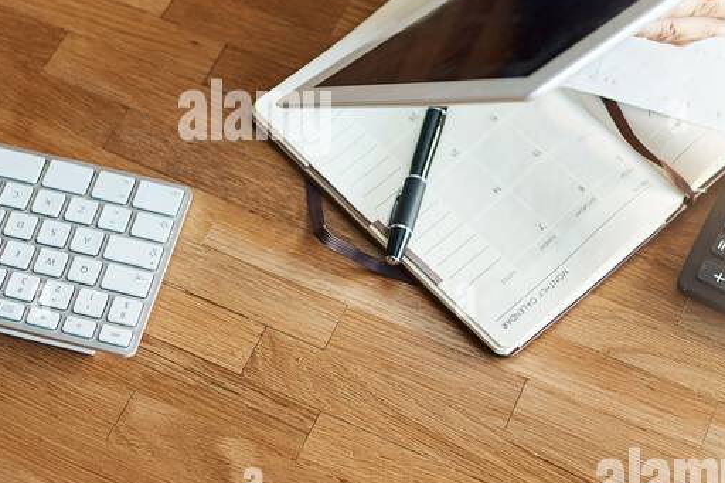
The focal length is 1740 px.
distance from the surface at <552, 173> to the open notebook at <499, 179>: 3 centimeters
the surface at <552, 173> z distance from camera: 97 centimeters
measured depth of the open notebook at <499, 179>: 97 centimeters
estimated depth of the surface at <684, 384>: 92 centimeters
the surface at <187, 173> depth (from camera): 98 centimeters
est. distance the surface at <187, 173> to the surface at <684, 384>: 30 centimeters
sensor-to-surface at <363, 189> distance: 97 centimeters
